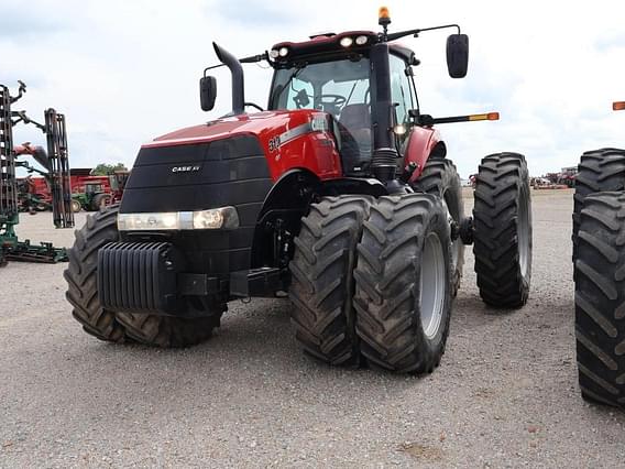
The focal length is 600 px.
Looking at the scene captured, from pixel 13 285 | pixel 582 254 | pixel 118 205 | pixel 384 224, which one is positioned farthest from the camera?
pixel 13 285

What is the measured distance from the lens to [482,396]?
3.67 meters

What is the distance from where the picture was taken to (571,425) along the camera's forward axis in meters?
3.19

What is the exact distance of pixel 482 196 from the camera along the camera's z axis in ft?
19.1

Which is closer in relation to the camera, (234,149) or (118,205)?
(234,149)

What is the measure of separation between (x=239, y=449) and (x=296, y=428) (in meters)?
0.37

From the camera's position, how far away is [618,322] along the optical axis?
3.02 metres

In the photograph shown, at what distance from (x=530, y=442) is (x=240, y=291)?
1.99 metres

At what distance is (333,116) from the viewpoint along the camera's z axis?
528cm

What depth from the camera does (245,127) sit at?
14.0 ft

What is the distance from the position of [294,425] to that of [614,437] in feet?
5.47

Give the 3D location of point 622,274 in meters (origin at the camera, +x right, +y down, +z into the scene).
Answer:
(1.56, 0.20, 3.01)

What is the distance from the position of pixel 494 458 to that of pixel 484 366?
1.40 metres

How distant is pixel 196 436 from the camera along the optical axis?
10.7ft

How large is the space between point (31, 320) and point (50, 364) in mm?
1990

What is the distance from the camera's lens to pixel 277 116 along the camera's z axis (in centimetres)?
461

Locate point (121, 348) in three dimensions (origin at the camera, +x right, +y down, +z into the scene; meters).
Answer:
(-1.56, 0.93, 4.90)

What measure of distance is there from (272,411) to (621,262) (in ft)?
6.87

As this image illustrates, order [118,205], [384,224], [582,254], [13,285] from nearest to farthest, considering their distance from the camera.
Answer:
[582,254]
[384,224]
[118,205]
[13,285]

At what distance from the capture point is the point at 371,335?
388cm

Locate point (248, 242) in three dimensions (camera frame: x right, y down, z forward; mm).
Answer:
(-445, 57, 4148)

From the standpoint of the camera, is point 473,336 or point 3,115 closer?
point 473,336

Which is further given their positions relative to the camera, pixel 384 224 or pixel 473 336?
pixel 473 336
